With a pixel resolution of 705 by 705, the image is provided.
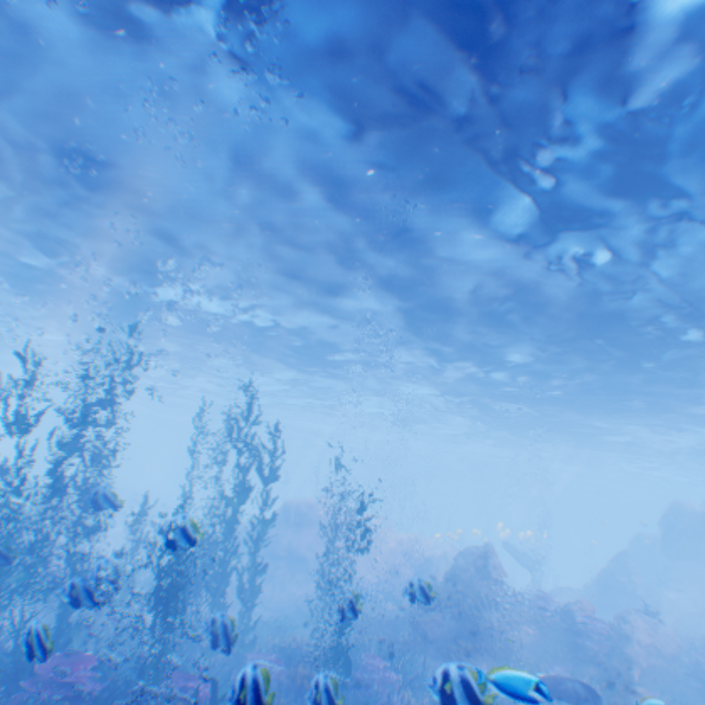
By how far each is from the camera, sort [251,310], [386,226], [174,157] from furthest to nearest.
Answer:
[251,310] > [386,226] > [174,157]

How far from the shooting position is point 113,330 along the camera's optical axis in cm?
3044

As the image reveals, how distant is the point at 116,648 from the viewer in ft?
46.8

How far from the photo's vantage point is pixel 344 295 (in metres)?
19.6

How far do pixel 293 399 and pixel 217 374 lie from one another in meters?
7.25

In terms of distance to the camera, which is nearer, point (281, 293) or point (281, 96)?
point (281, 96)

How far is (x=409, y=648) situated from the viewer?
17.0 metres

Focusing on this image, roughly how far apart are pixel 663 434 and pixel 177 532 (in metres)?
34.7

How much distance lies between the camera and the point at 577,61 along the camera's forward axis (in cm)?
856

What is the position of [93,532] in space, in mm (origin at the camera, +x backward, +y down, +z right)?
(-13091, 4407, -6200)

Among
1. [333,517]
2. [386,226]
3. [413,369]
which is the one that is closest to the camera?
[386,226]

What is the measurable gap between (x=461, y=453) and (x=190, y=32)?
56.4m

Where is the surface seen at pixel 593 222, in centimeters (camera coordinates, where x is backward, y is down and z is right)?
(-1248, -294, 561)

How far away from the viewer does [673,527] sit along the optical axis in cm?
3068

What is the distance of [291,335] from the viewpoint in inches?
1008

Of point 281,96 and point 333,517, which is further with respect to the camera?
point 333,517

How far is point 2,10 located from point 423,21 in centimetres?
699

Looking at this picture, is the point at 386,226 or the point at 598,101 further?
the point at 386,226

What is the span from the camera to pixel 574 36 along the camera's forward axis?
818 centimetres

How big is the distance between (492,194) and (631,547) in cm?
3393

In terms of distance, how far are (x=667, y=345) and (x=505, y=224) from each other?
387 inches

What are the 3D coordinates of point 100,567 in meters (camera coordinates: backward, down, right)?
(-8.07, 3.27, -3.76)

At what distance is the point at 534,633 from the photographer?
1734cm
